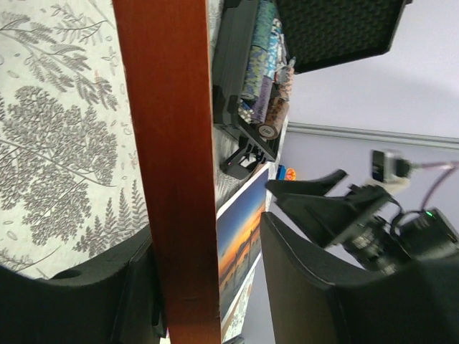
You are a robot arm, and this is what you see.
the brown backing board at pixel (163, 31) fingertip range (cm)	9.6
